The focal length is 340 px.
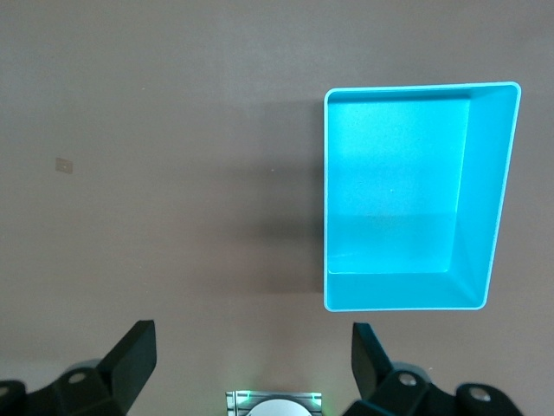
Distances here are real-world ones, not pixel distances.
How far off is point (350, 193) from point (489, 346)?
408 millimetres

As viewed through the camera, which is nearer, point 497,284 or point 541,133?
point 541,133

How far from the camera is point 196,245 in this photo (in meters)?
0.596

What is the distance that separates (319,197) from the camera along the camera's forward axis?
0.561 meters

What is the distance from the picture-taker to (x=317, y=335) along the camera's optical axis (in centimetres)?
63.9

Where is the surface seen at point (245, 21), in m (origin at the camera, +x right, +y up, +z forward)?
(-0.050, 0.277, 0.490)

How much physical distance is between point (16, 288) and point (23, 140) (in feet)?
0.947

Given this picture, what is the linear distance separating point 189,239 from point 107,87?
278mm

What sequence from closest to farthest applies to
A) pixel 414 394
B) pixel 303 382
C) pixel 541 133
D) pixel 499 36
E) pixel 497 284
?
pixel 414 394 → pixel 499 36 → pixel 541 133 → pixel 497 284 → pixel 303 382

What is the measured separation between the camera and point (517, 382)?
0.650 metres

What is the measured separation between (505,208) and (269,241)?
15.68 inches

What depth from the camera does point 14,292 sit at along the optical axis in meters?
0.640

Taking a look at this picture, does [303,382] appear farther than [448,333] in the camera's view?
Yes

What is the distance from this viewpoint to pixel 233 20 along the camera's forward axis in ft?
1.608

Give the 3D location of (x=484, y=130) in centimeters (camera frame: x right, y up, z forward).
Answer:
(29.4, 11.3, 47.5)

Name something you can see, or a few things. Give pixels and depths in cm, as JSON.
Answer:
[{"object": "turquoise bin", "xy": [485, 199], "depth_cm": 47.8}]

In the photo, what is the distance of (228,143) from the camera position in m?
0.542

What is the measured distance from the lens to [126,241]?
0.599 m
